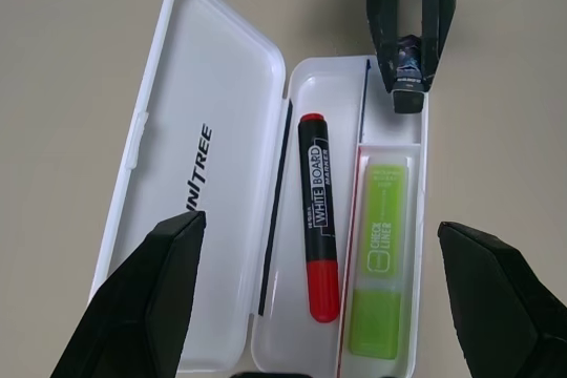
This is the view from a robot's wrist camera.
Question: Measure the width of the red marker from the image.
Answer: 1.7 cm

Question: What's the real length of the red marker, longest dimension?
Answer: 12.5 cm

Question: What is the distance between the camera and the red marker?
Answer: 23.4 cm

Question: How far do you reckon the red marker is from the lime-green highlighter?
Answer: 3.9 cm

